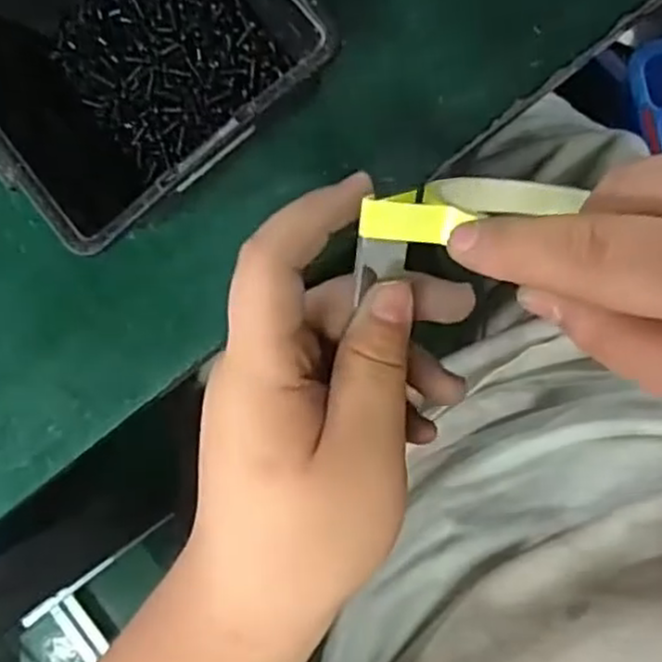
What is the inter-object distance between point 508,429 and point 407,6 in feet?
0.635

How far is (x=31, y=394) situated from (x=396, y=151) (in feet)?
0.623

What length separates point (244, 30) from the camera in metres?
0.300

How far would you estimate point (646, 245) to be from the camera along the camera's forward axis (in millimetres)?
173

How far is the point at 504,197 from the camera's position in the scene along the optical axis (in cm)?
25.9

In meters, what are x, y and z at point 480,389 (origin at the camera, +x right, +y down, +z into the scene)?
(0.083, 0.033, 0.407)

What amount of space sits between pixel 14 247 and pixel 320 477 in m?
0.197

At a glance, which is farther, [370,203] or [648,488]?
[648,488]

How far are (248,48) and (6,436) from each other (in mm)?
196

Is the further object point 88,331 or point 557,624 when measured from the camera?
point 88,331

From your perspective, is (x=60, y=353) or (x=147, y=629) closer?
(x=147, y=629)

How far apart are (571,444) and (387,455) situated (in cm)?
12.6

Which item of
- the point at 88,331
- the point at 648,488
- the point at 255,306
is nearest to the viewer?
the point at 255,306

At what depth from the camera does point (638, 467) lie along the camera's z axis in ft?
0.966

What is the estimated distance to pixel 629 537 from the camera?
267 millimetres

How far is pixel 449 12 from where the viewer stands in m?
0.301

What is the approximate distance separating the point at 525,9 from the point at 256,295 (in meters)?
0.176

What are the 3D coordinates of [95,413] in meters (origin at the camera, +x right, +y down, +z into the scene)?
(-0.103, 0.036, 0.322)

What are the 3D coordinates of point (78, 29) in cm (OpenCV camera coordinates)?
(-10.4, -12.4, 30.8)

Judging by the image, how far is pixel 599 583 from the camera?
25.3 centimetres

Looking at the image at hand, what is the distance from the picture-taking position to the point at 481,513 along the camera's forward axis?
0.310 meters

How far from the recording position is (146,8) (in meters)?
0.306

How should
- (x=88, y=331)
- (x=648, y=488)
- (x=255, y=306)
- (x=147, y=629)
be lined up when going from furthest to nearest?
1. (x=88, y=331)
2. (x=648, y=488)
3. (x=147, y=629)
4. (x=255, y=306)
